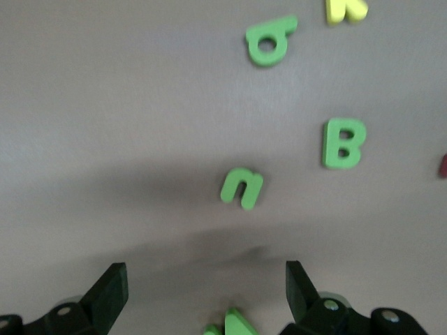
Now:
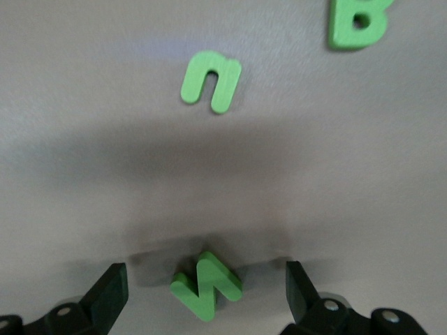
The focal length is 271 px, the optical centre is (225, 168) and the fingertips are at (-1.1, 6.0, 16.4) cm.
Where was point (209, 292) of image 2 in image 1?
out of view
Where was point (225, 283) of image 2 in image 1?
out of view
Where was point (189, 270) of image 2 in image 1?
[219, 324]
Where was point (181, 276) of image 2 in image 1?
[212, 328]
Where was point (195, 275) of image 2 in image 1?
[223, 328]
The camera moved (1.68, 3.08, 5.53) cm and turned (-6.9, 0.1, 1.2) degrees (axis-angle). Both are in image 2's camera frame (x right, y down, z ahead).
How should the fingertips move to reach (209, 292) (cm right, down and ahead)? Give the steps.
Same point in image 1: out of view, so can't triangulate
Depth ~ 14.6 cm
Right of the camera = (x - centre x) * depth / focal length = (209 - 225) * 14.6 / 271 = -0.9 cm
Down from the camera = (y - centre y) * depth / focal length = (292 - 168) * 14.6 / 271 = 6.7 cm
Offset = (right, down, depth) - fingertips = (-0.9, 6.7, 14.6) - (-1.1, 6.0, 16.4) = (0.2, 0.7, -1.8) cm
Between the fingers? yes
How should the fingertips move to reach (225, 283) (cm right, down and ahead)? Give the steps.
Same point in image 1: out of view, so can't triangulate
Depth ~ 14.4 cm
Right of the camera = (x - centre x) * depth / focal length = (225 - 225) * 14.4 / 271 = 0.0 cm
Down from the camera = (y - centre y) * depth / focal length = (283 - 168) * 14.4 / 271 = 6.1 cm
Offset = (right, down, depth) - fingertips = (0.0, 6.1, 14.4) - (-1.1, 6.0, 16.4) = (1.1, 0.1, -2.0) cm
Between the fingers? yes
